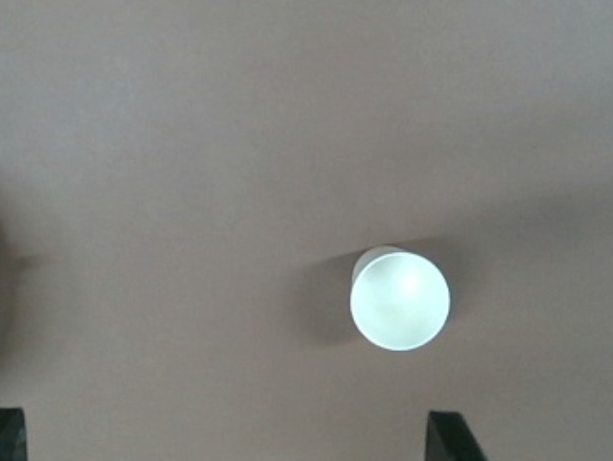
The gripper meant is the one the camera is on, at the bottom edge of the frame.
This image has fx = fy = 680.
Question: left or right of the gripper, the white cup?
Answer: right

Question: what is distance of the white cup to the camera
(Unit: inches) Just the number.
Answer: 20.6

